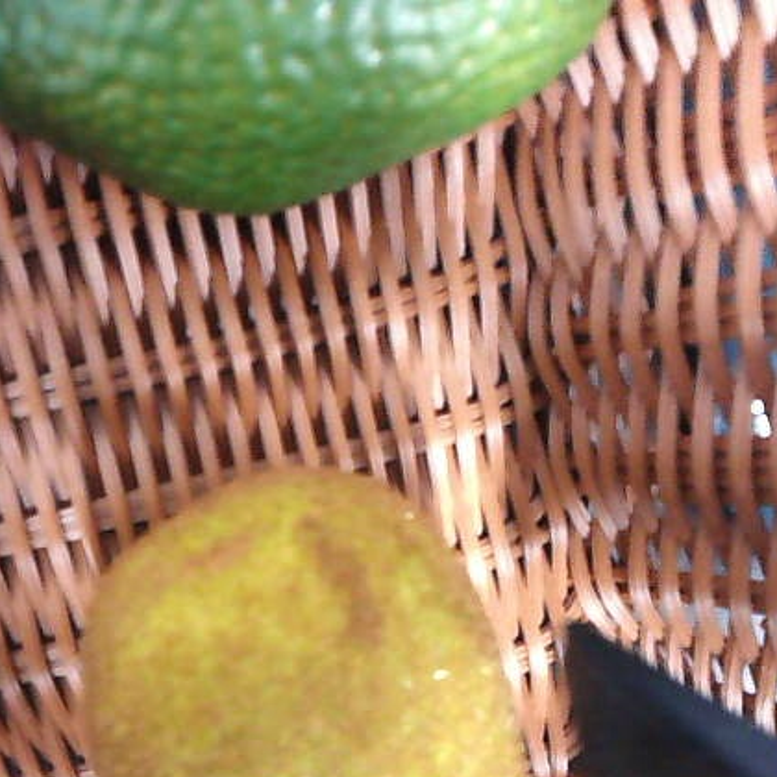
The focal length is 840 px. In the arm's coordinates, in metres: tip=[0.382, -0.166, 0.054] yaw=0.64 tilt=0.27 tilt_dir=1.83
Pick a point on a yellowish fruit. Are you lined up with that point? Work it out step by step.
Yellowish fruit: pixel (300, 689)
Where the gripper would land: (283, 647)
Gap right in the image ≈ -0.001 m
Gap up in the image ≈ 0.006 m (measured parallel to the ground, though from here the point appears below the landing spot)
Image right, in the arm's axes = (cos(yaw), sin(yaw)) = (cos(0.64), sin(0.64)) = (0.802, 0.597)
Image up, in the arm's axes = (-sin(yaw), cos(yaw)) = (-0.597, 0.802)
Move = gap right · image right + gap up · image up = -0.001 · (0.802, 0.597) + 0.006 · (-0.597, 0.802) = (-0.004, 0.004) m
Goal = tip + move = (0.382, -0.166) + (-0.004, 0.004) = (0.378, -0.162) m
Distance to move = √((-0.004)² + 0.004²) = 0.006 m
Lined up (within 0.02 m)? 0.006 < 0.02, so yes
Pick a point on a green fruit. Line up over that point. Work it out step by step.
Green fruit: pixel (254, 84)
Where the gripper would land: (283, 647)
Gap right in the image ≈ -0.005 m
Gap up in the image ≈ 0.070 m
Image right, in the arm's axes = (cos(yaw), sin(yaw)) = (cos(0.64), sin(0.64)) = (0.802, 0.597)
Image up, in the arm's axes = (-sin(yaw), cos(yaw)) = (-0.597, 0.802)
Move = gap right · image right + gap up · image up = -0.005 · (0.802, 0.597) + 0.070 · (-0.597, 0.802) = (-0.046, 0.053) m
Goal = tip + move = (0.382, -0.166) + (-0.046, 0.053) = (0.336, -0.113) m
Distance to move = √((-0.046)² + 0.053²) = 0.070 m
Lined up before moving (within 0.02 m)? 0.070 ≥ 0.02, so no
